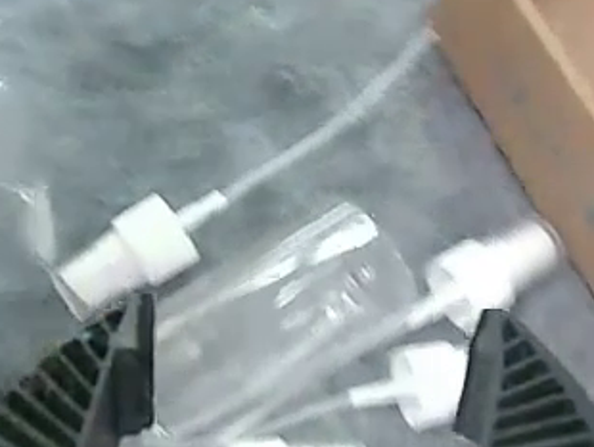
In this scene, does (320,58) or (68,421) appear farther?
(320,58)

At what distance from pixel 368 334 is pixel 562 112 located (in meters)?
0.09

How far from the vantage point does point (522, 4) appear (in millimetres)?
269

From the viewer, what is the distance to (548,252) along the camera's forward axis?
0.981 ft

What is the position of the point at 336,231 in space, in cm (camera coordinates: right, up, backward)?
(1.3, -0.3, -29.3)

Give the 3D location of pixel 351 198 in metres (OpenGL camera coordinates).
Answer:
(0.019, 0.009, -0.298)

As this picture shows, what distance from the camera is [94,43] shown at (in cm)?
29.7

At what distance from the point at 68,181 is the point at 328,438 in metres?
0.12

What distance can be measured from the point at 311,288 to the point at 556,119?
0.10 meters

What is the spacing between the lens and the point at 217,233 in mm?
285

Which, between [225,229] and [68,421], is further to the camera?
[225,229]

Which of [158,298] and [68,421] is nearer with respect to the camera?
[68,421]

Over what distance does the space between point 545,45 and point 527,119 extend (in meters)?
0.03

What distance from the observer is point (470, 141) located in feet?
1.03

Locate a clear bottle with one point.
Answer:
(267, 311)

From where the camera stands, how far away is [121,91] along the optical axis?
0.29m

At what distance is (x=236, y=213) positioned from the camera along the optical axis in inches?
11.36

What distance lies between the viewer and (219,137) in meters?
0.30
